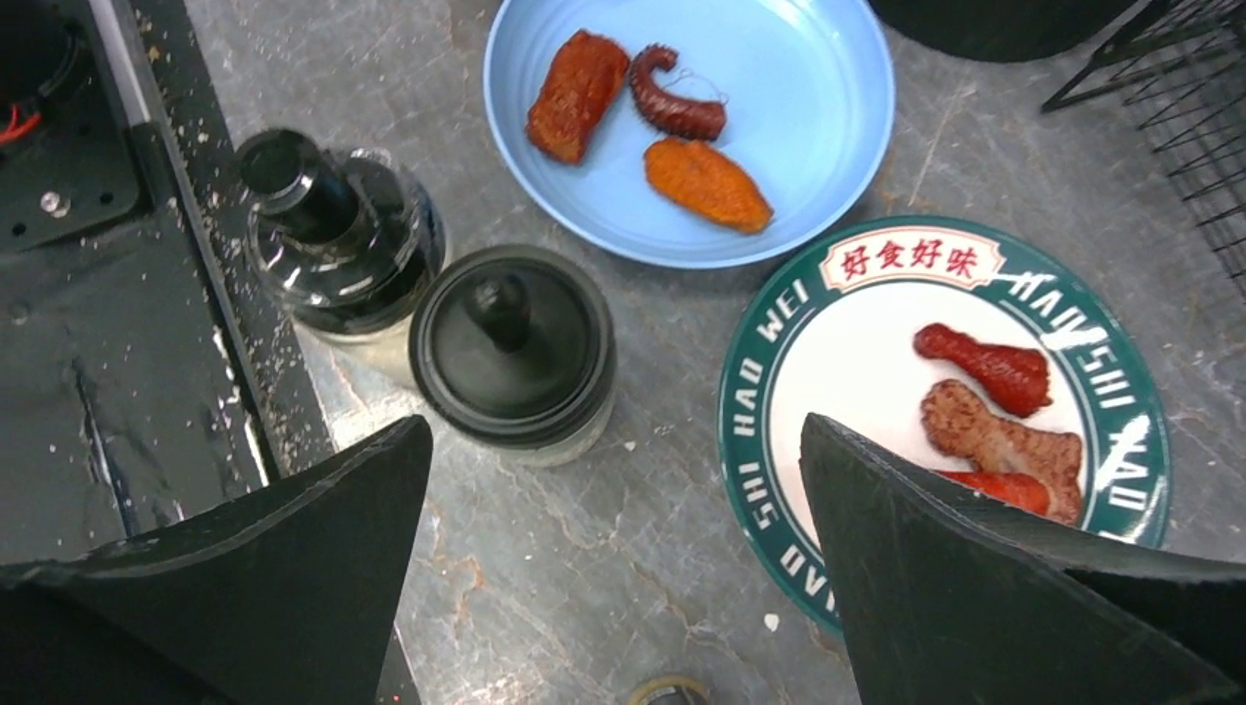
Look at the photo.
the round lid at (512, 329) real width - 6.0 cm
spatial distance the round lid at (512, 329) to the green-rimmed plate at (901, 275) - 21.7 cm
